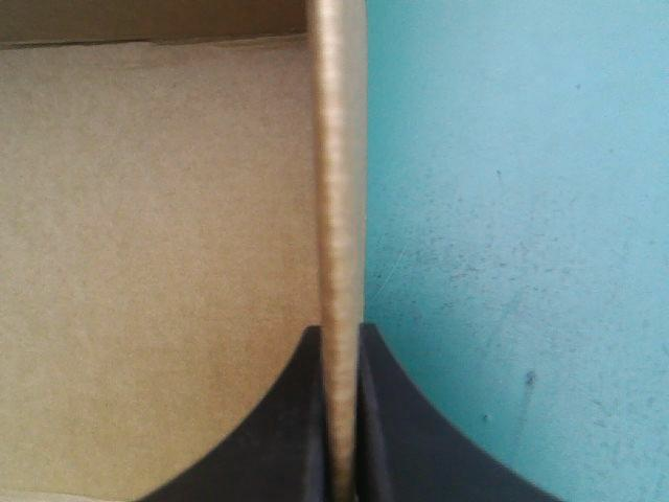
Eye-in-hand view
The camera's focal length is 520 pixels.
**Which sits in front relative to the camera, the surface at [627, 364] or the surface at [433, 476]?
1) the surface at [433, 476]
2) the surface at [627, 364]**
1)

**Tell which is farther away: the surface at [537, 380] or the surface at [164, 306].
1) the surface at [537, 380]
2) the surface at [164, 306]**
1)

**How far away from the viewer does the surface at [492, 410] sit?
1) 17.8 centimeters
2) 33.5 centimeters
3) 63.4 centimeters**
2)

